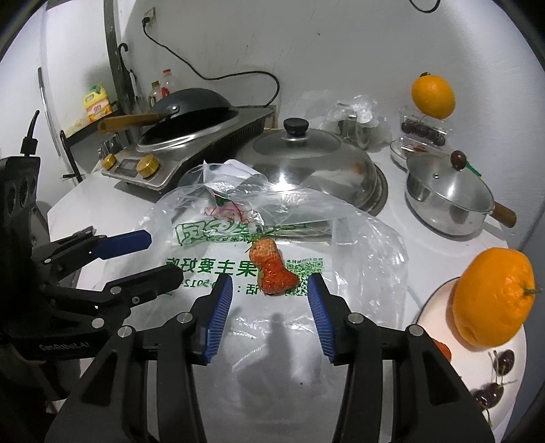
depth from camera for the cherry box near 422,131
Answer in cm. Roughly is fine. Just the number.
32
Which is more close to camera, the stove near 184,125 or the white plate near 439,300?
white plate
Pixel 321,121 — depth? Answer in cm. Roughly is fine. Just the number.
54
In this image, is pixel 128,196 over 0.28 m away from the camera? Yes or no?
Yes.
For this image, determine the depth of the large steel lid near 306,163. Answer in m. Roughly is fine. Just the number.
0.29
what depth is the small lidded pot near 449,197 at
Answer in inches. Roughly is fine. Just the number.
8
